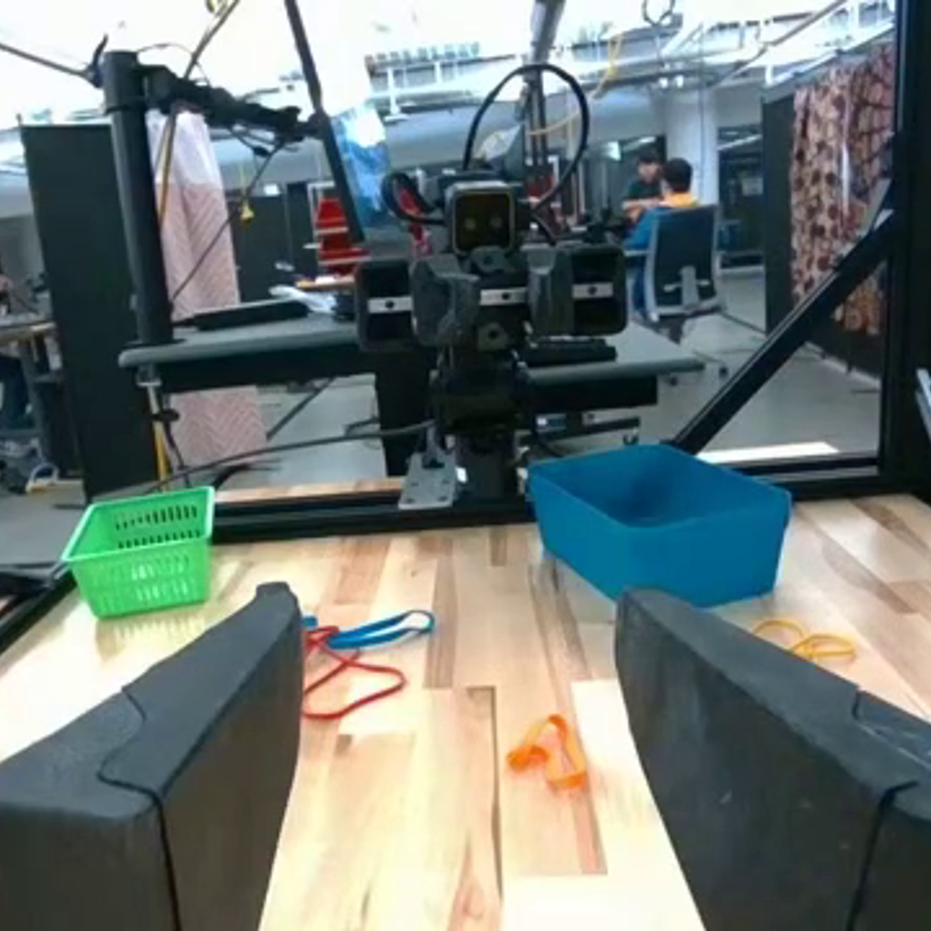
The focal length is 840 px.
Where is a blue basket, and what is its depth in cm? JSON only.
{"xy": [629, 500], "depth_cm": 70.7}
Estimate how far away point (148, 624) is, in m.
0.630
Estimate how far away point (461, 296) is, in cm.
53.0
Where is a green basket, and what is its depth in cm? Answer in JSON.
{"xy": [135, 554], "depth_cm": 63.5}
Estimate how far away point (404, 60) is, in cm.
458.6
